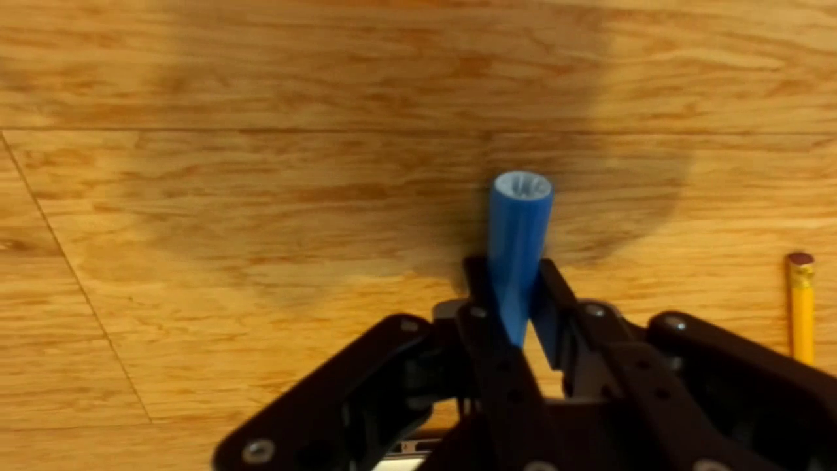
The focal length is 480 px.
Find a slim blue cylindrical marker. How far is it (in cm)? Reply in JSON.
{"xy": [521, 188], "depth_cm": 13.8}
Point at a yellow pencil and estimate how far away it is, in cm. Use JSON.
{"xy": [800, 260], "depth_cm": 17.8}
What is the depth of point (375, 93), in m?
0.128
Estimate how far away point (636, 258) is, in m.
0.173
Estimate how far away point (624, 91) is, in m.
0.134
